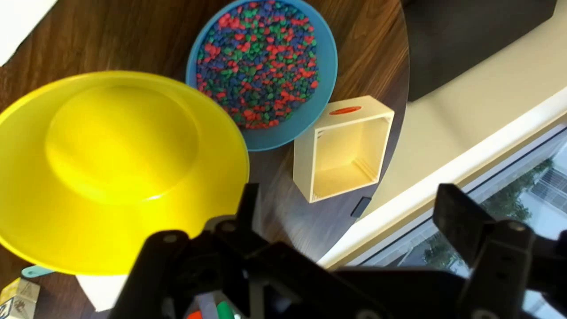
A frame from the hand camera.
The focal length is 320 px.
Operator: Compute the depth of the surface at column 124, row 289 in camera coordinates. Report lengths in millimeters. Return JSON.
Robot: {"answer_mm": 86}
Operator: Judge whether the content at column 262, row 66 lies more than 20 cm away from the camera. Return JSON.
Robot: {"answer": true}
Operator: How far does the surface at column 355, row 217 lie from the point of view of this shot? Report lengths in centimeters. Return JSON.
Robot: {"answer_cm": 69.7}
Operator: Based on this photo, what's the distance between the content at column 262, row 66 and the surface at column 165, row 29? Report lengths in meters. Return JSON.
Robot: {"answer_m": 0.110}
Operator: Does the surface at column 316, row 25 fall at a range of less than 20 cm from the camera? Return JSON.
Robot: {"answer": false}
